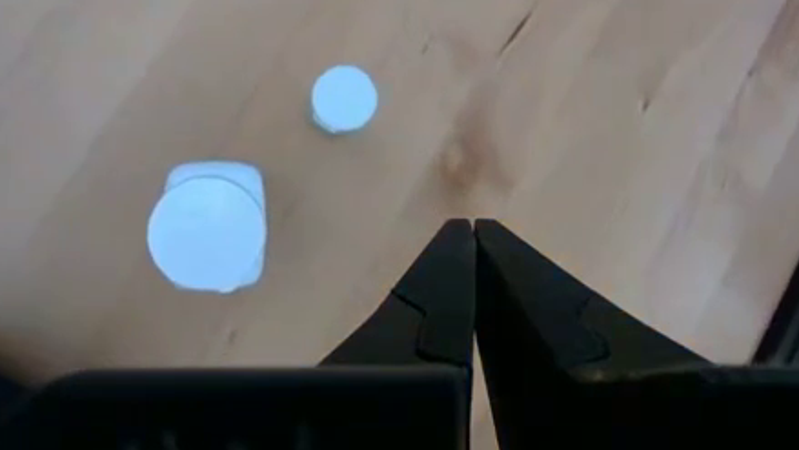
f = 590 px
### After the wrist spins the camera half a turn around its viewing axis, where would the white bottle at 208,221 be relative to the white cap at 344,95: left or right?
Right

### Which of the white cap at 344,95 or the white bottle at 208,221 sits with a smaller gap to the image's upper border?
The white cap

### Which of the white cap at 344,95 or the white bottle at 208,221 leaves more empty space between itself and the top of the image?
The white bottle

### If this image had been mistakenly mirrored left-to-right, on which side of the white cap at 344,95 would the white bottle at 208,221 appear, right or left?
Right

